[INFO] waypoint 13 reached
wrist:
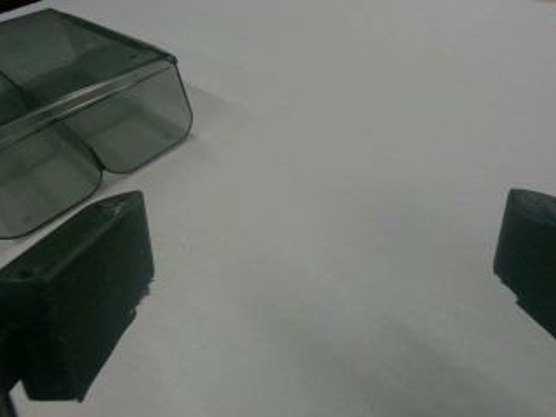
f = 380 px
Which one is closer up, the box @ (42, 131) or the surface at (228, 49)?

The box @ (42, 131), it seems.

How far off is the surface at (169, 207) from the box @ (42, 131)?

~2.7 inches

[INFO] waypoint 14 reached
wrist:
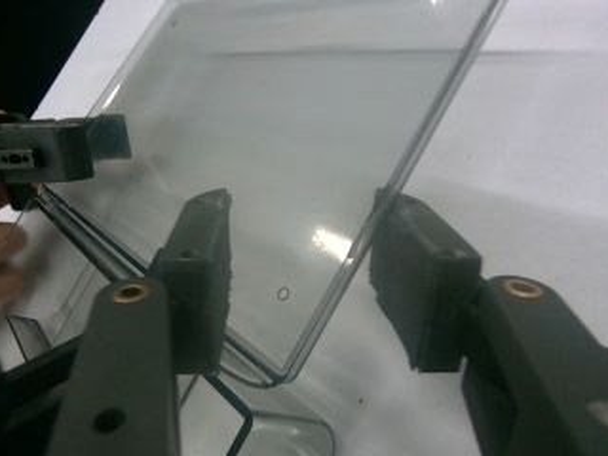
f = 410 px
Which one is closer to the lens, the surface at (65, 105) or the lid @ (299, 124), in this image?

It looks like the lid @ (299, 124) is nearer.

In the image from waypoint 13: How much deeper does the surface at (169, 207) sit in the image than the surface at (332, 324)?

2.3 inches farther.

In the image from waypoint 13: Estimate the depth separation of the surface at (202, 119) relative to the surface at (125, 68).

Estimated 1.9 inches.

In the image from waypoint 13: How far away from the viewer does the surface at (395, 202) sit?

Roughly 6.8 inches.

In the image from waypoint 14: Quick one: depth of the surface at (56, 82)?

It's about 16.1 inches away.

